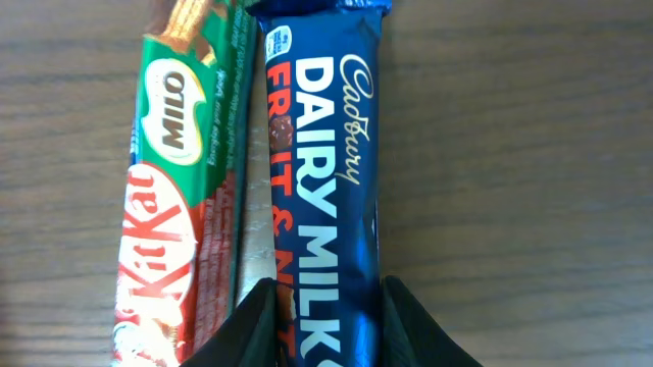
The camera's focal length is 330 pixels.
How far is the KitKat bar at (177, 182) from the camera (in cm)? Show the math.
True size: about 3.0 cm
Opposite edges: (128, 178), (239, 187)
Apparent size = sqrt((239 - 128)^2 + (187 - 178)^2) = 111 px
Depth = focal length * true size / apparent size = 330 * 3.0 / 111 = 8.9 cm
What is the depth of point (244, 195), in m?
0.106
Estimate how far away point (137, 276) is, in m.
0.089
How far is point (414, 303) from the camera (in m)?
0.074
